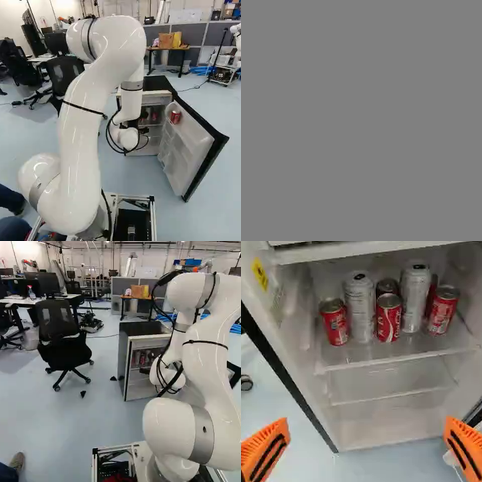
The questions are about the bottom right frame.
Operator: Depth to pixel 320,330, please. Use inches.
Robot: 21.4in
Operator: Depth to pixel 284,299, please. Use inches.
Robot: 13.0in
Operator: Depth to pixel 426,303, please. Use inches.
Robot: 18.9in
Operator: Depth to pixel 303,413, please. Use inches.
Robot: 32.2in
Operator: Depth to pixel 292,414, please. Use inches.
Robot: 32.3in
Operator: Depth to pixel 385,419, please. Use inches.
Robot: 29.7in
